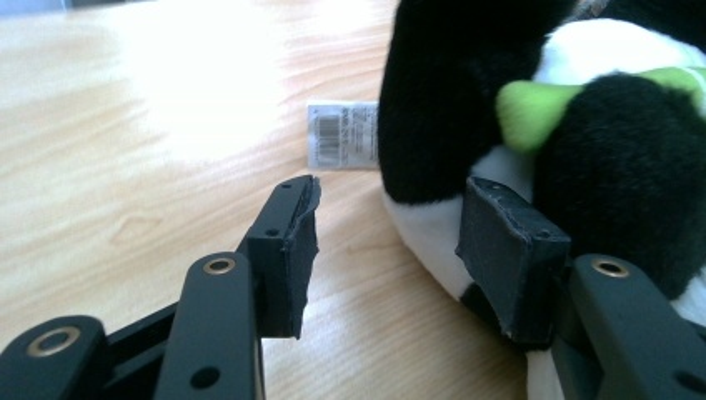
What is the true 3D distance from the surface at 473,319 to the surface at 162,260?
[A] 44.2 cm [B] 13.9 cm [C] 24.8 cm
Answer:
B
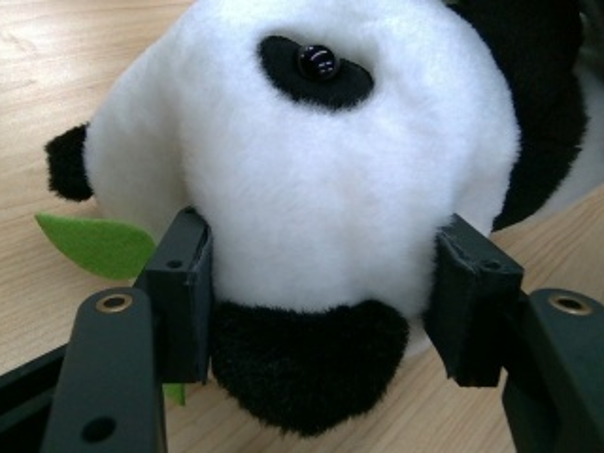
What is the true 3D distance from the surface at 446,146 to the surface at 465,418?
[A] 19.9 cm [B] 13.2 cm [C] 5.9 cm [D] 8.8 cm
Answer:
B
